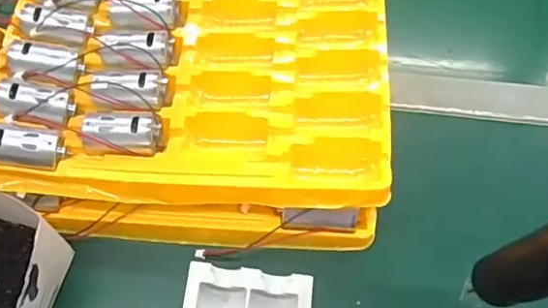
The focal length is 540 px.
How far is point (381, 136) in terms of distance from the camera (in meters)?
0.414

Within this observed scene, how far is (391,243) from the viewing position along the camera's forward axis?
0.519 m

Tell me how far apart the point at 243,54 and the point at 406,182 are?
0.192m

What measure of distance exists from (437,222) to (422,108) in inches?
4.15

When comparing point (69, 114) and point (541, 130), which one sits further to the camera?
point (541, 130)

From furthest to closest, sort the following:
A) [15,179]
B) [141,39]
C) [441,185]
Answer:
1. [441,185]
2. [141,39]
3. [15,179]

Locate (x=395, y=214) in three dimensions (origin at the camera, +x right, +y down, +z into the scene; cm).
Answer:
(11.2, 5.8, 52.2)

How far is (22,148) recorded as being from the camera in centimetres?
40.4

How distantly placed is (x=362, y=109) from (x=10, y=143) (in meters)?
0.275

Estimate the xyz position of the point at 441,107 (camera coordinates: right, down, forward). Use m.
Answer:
(0.151, -0.041, 0.520)

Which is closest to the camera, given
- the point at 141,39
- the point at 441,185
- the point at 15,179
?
the point at 15,179

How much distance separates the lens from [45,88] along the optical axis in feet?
1.440

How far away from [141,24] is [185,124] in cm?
11.6

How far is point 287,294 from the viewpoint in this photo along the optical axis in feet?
1.319

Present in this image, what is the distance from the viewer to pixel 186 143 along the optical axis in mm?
432

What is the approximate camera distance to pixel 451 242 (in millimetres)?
514

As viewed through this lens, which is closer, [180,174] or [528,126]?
[180,174]

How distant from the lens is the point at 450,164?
516mm

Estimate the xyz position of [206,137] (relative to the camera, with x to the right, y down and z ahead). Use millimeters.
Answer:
(-55, -13, 436)

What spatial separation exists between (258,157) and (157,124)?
0.084 metres

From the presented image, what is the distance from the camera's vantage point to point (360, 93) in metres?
0.437

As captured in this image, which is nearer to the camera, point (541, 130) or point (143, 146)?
point (143, 146)

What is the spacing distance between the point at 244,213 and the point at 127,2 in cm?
21.0
